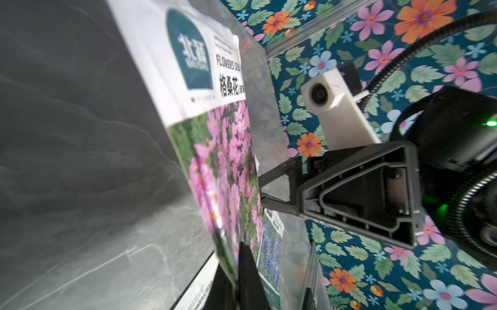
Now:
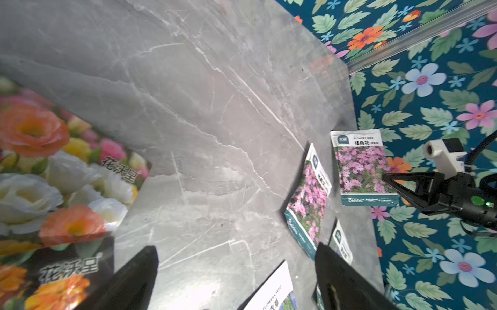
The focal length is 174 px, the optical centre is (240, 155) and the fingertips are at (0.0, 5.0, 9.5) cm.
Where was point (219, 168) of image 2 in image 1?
[99, 153]
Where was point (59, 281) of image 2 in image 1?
out of view
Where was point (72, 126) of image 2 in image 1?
out of view
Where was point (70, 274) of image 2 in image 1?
out of view
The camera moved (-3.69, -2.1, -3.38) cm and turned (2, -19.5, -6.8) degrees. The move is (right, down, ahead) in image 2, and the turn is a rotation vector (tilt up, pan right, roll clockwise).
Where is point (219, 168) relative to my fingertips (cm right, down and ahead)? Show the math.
Same point in image 1: (99, 153)
Lens distortion: small
Corrected for the turn = (99, 153) rotated by (-2, 19.5, 6.8) degrees = (179, 148)
Parallax in x = 179 - 219 = -40 px
Pixels from centre = 179 - 240 = -61 px
Depth = (focal length * move right - pixels from centre * move ahead) / parallax = (174 * (-3.69) - (-61) * (-3.38)) / (-40) = (-642.06 - 206.18) / (-40) = -848.24 / (-40) = 21.2 cm
Right of the camera ~ -2.6 cm
Down from the camera ~ 1.4 cm
Offset = (right, down, depth) - fingertips = (-2.6, 1.4, 21.2) - (0.0, 5.0, 9.5) = (-2.6, -3.6, 11.7) cm
If I closed now, would that point be between the fingertips? no
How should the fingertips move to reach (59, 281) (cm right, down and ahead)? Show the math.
Same point in image 1: out of view, so can't triangulate
Depth by eye ~ 10.7 cm
Right of the camera ~ -11.2 cm
Down from the camera ~ 7.3 cm
Offset = (right, down, depth) - fingertips = (-11.2, 7.3, 10.7) - (0.0, 5.0, 9.5) = (-11.2, 2.3, 1.2) cm
If I closed now, would that point be between the fingertips? no
